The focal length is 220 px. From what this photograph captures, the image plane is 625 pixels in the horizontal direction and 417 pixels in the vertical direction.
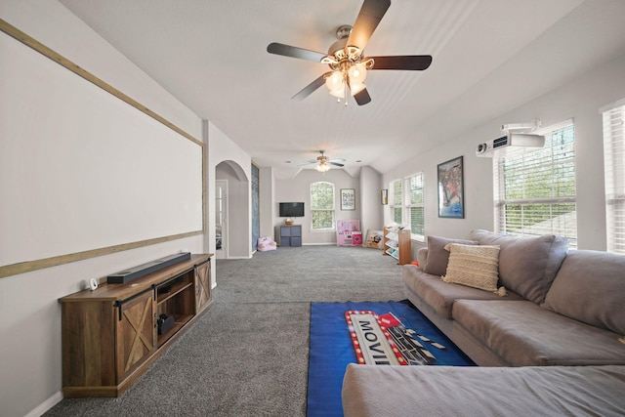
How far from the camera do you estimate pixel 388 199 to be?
22.9 ft

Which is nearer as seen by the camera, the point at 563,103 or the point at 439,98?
the point at 563,103

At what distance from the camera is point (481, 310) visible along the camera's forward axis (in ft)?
5.44

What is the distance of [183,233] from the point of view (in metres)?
2.92

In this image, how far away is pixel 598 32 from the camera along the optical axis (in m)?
1.59

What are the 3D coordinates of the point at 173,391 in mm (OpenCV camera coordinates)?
(-968, 1271, 1544)

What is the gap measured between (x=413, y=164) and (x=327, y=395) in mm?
4972

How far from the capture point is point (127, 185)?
203 cm

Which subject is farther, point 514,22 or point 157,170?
point 157,170

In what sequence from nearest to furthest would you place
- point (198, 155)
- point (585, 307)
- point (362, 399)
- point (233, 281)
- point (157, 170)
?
point (362, 399) < point (585, 307) < point (157, 170) < point (198, 155) < point (233, 281)

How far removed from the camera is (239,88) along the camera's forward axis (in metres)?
2.57

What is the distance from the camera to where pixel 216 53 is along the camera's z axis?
200 cm

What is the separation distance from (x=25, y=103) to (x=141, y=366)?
192 centimetres

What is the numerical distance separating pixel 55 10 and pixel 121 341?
7.56ft

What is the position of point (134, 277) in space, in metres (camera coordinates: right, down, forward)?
(-1.50, 0.58, 1.87)

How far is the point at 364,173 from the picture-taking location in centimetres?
762

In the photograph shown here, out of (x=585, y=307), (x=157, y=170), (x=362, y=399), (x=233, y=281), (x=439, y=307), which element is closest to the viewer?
(x=362, y=399)

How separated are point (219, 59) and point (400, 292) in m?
3.63

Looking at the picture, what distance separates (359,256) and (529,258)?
13.7 feet

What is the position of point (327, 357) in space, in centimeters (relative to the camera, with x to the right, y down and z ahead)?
(13, 124, 184)

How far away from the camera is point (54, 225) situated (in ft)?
4.80

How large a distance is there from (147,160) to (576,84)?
4133 millimetres
